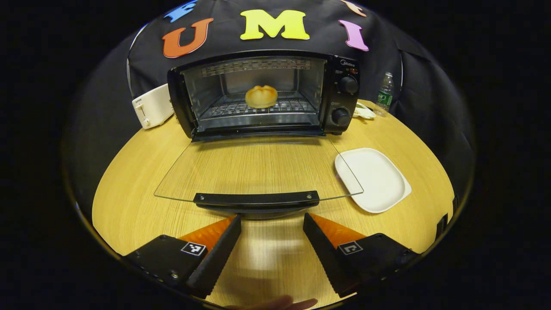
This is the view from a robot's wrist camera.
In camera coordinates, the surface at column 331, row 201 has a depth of 0.16 m.
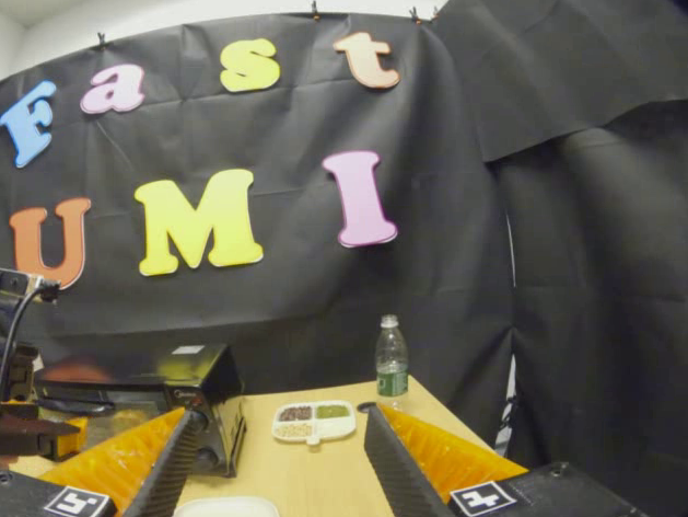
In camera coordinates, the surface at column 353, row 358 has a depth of 0.96 m.
